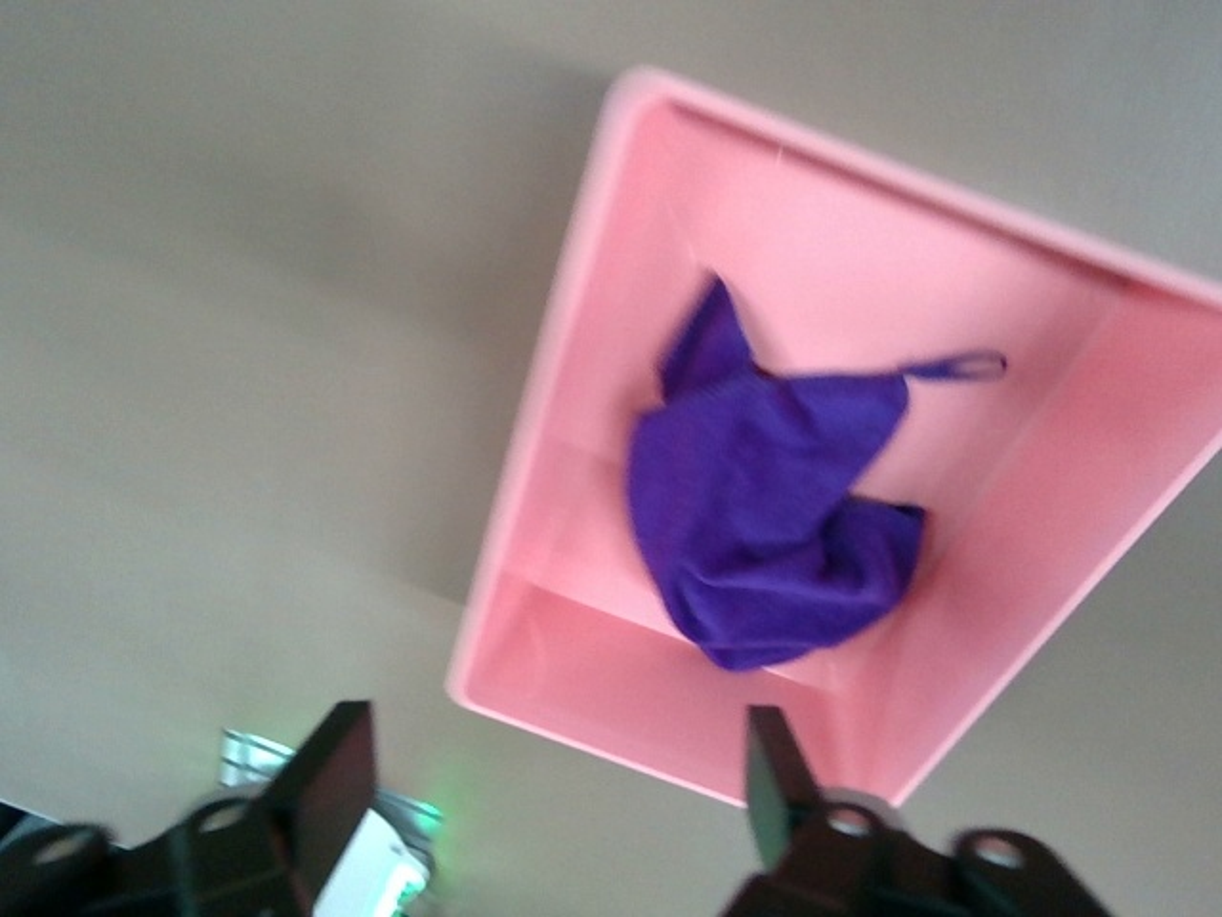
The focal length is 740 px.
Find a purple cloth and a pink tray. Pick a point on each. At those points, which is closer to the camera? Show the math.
Purple cloth: at (770, 562), depth ≈ 40.2 cm
Pink tray: at (860, 262), depth ≈ 34.7 cm
Compare the depths: 34.7 < 40.2
Answer: pink tray
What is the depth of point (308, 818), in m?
0.120
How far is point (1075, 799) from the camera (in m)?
0.493
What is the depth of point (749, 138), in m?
0.327
